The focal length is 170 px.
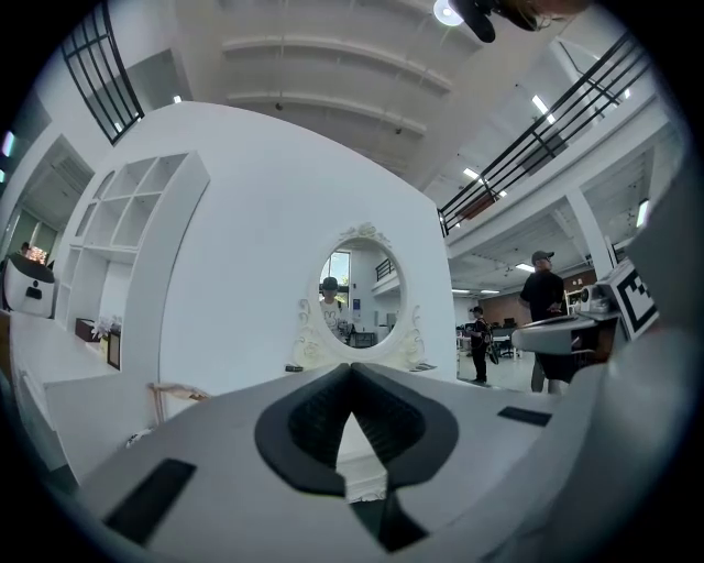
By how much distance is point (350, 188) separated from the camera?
39.62 inches

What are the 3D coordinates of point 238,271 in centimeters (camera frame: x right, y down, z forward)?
(-55.1, -4.1, 71.8)

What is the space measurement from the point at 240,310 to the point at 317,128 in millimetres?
5203

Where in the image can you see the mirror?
[353, 297]

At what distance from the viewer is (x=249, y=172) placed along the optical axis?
2.862 feet

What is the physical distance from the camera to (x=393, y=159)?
14.722ft

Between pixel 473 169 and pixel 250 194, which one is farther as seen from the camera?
pixel 473 169

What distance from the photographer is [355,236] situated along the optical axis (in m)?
0.868

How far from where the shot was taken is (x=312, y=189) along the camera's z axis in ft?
3.058

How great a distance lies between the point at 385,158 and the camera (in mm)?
4470

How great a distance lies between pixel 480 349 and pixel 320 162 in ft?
14.584

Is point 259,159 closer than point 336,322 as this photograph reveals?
No

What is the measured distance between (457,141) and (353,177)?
178.12 inches

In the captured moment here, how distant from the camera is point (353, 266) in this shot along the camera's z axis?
0.876 m

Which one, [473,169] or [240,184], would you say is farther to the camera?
[473,169]

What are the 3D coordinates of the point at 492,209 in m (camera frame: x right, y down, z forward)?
(2.657, -1.326, 2.440)

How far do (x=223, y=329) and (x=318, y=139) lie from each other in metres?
1.490

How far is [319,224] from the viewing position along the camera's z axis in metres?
0.875
